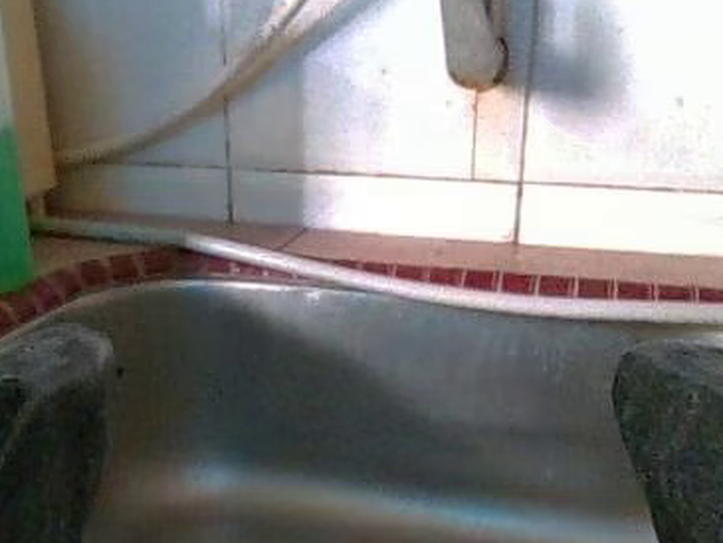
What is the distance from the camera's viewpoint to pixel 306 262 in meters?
0.445

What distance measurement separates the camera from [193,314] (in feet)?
1.480

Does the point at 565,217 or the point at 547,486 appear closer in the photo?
the point at 547,486

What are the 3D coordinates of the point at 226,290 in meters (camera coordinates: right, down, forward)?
(-0.078, 0.011, 0.449)

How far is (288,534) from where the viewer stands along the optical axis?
452 mm

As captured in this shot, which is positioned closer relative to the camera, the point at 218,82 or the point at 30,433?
the point at 30,433

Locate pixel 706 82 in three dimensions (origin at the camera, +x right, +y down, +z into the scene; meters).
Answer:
(0.184, -0.101, 0.447)

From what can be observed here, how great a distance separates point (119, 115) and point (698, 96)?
35.8cm

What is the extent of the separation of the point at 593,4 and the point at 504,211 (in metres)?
0.123

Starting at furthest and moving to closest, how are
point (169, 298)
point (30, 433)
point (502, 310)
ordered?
point (169, 298) → point (502, 310) → point (30, 433)

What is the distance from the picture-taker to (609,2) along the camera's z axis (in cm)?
44.8

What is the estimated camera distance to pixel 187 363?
1.496ft

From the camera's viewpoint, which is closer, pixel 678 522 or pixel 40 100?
pixel 678 522

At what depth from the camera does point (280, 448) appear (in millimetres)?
467

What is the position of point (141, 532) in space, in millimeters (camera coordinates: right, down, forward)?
(-126, 150, 440)

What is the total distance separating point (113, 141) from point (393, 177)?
0.636 feet

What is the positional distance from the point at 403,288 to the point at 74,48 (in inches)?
11.39

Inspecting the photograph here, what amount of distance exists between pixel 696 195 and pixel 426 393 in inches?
7.42

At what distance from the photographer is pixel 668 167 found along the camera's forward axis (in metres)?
0.463

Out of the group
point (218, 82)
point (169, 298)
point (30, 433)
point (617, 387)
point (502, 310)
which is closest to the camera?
point (30, 433)

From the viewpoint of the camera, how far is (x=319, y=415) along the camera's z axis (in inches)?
17.92

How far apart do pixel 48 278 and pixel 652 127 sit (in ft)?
1.128

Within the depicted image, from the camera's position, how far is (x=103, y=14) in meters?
0.520
